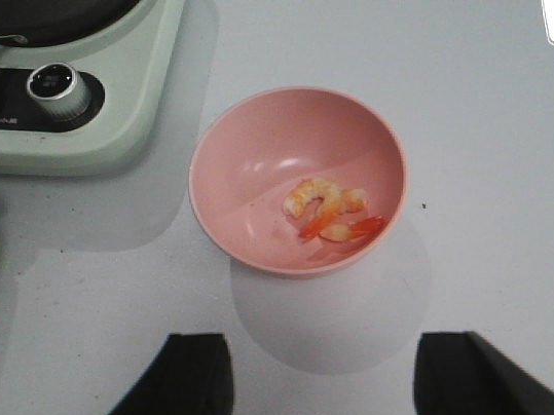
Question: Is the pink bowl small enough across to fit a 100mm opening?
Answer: no

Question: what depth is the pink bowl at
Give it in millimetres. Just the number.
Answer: 359

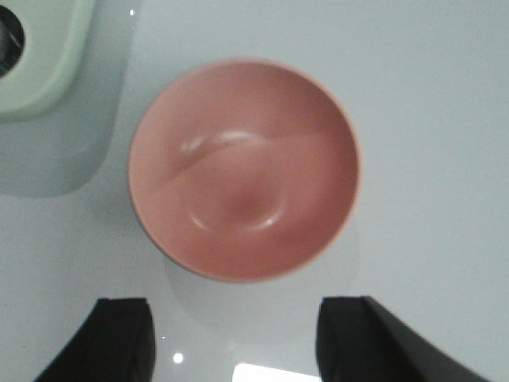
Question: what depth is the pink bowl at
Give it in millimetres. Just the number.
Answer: 306

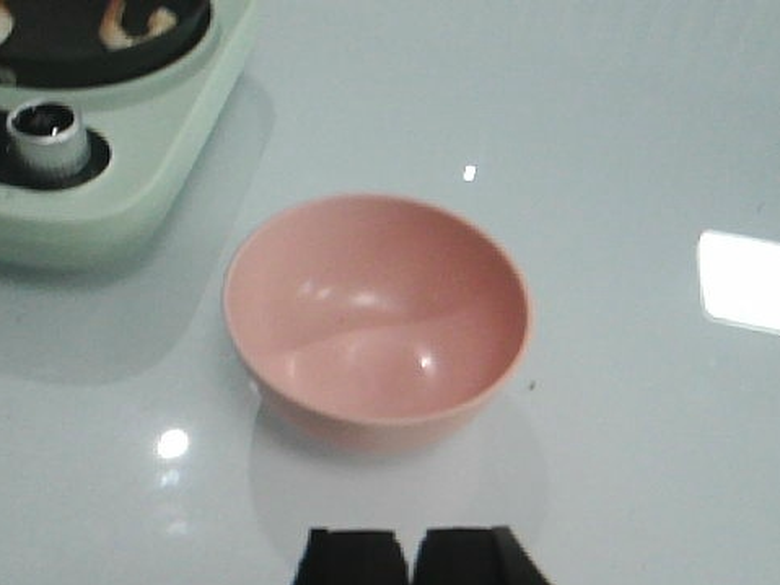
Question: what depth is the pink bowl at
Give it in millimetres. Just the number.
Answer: 408

